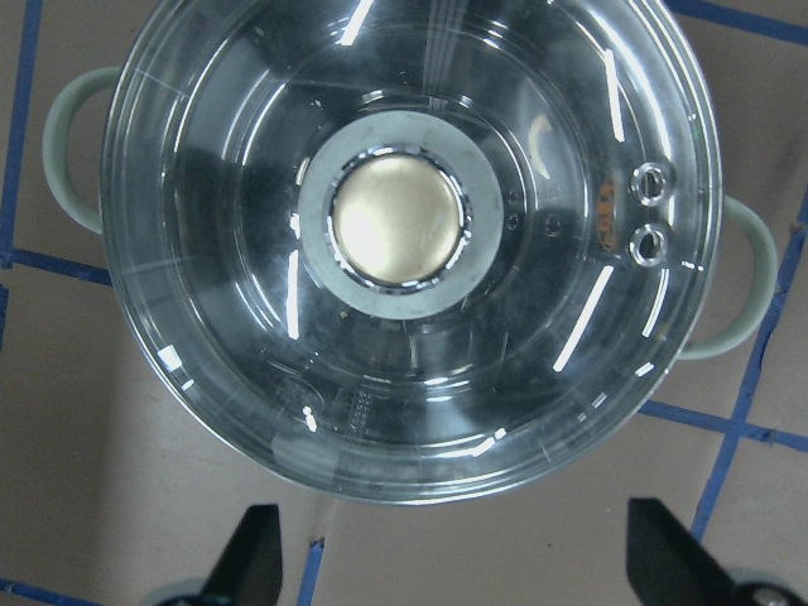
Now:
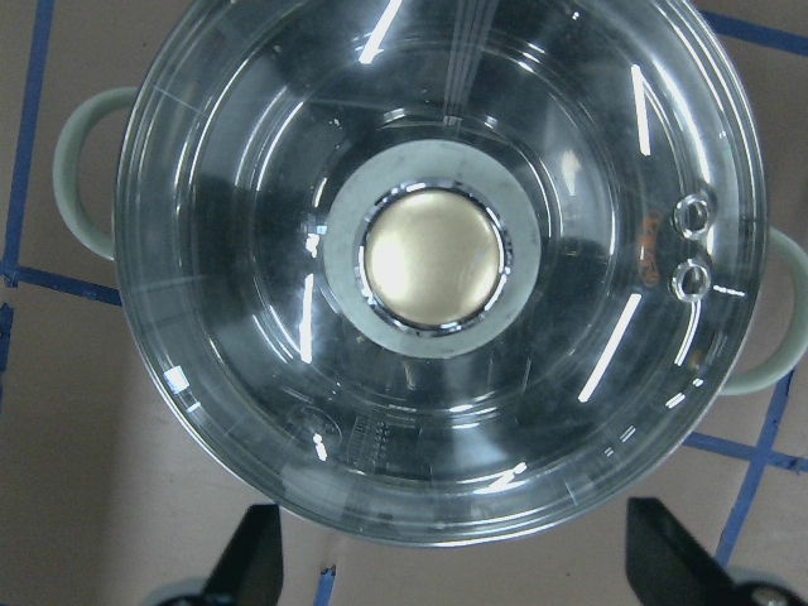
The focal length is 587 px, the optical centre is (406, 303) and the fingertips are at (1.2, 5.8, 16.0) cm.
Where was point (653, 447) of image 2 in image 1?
[619, 408]
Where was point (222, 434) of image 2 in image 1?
[216, 409]
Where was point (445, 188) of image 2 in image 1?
[409, 154]
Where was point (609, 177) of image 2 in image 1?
[579, 150]
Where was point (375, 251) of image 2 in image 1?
[343, 214]
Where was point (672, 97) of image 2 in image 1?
[633, 72]
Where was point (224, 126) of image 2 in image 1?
[207, 106]
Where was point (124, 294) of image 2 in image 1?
[112, 267]
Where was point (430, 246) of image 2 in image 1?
[393, 208]
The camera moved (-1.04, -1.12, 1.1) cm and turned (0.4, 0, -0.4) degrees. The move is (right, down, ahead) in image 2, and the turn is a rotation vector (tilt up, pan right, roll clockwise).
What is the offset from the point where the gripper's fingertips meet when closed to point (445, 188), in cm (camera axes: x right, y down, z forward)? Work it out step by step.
Match in image 1: (409, 154)
Lens distortion: small
Corrected for the turn = (409, 154) rotated by (-0.4, 0, 0.4) degrees = (410, 158)
Parallax in x = 410 - 445 = -35 px
Pixels from centre = 410 - 406 = 4 px
Depth = (focal length * move right - pixels from centre * move ahead) / parallax = (587 * (-1.04) - 4 * 1.1) / (-35) = (-610.48 - 4.4) / (-35) = -614.88 / (-35) = 17.6 cm
Right of the camera = (x - centre x) * depth / focal length = (445 - 406) * 17.6 / 587 = 1.2 cm
Down from the camera = (y - centre y) * depth / focal length = (188 - 303) * 17.6 / 587 = -3.4 cm
From the fingertips = (right, down, depth) - fingertips = (1.2, -3.4, 17.6) - (1.2, 5.8, 16.0) = (0.0, -9.2, 1.6) cm
Between the fingers? no
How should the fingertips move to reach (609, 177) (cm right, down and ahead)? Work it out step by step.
Match in image 1: (579, 150)
Lens distortion: small
Corrected for the turn = (579, 150) rotated by (-0.4, 0, 0.4) degrees = (580, 156)
Parallax in x = 580 - 609 = -29 px
Pixels from centre = 580 - 406 = 174 px
Depth = (focal length * move right - pixels from centre * move ahead) / parallax = (587 * (-1.04) - 174 * 1.1) / (-29) = (-610.48 - 191.4) / (-29) = -801.88 / (-29) = 27.7 cm
Right of the camera = (x - centre x) * depth / focal length = (609 - 406) * 27.7 / 587 = 9.6 cm
Down from the camera = (y - centre y) * depth / focal length = (177 - 303) * 27.7 / 587 = -5.9 cm
From the fingertips = (right, down, depth) - fingertips = (9.6, -5.9, 27.7) - (1.2, 5.8, 16.0) = (8.4, -11.7, 11.7) cm
Between the fingers? no
